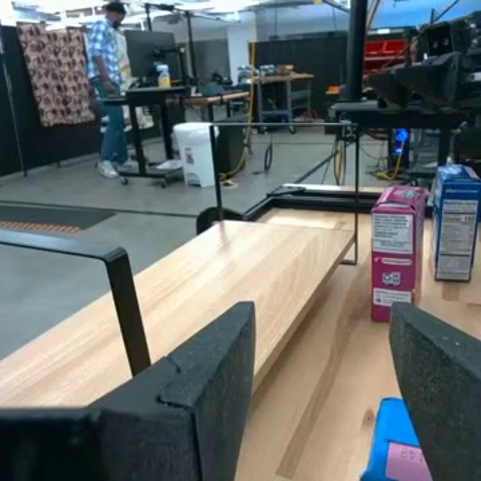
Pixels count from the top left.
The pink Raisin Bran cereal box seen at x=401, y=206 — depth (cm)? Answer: 39.2 cm
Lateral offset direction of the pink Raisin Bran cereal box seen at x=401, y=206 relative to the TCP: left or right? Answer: right
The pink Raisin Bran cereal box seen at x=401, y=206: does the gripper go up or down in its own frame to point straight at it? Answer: down
